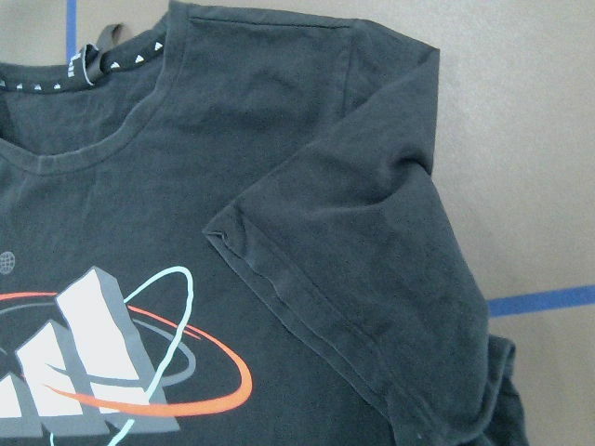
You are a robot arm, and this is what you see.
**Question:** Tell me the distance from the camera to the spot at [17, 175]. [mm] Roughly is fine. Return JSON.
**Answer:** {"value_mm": 341}

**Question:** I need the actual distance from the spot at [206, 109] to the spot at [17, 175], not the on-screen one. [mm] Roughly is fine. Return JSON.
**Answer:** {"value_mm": 167}

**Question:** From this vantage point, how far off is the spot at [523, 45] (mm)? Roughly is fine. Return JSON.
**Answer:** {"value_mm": 263}

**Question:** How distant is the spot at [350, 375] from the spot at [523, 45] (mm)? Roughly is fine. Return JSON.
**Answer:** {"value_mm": 225}

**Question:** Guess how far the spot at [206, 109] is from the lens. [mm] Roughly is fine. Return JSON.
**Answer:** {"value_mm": 310}

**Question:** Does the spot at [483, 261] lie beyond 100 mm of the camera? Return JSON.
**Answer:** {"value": true}

